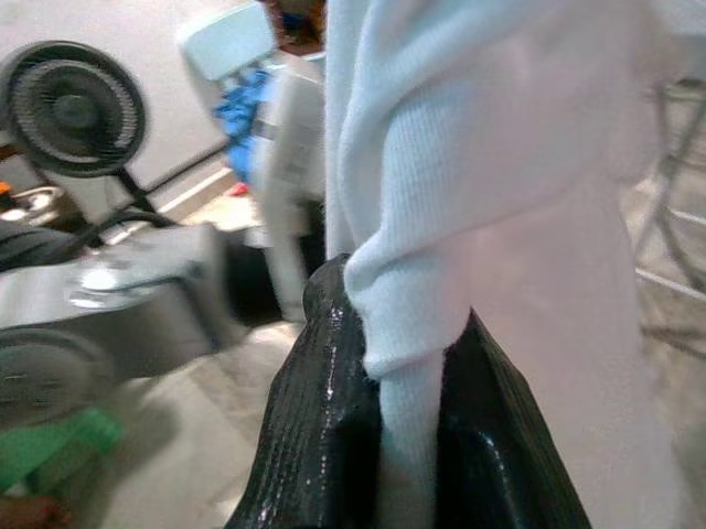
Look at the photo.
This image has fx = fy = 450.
[request] distance from camera to the fan near <76, 108>?
[reply] 89.7 cm
[request] Tell me the distance between the camera and the point at <252, 299>.
[reply] 19.2 cm
[request] So how far is the point at <252, 299> from the fan near <76, 108>?
[reply] 92.0 cm
[request] What's the distance between the point at <130, 336> and the point at <381, 61>?
[reply] 16.3 cm
[request] how about the point at <323, 315>, is it farther than 10 cm from the camera
[reply] no
[request] Work out how far the point at <116, 128> is from the camera's viewpoint.
[reply] 93.6 cm
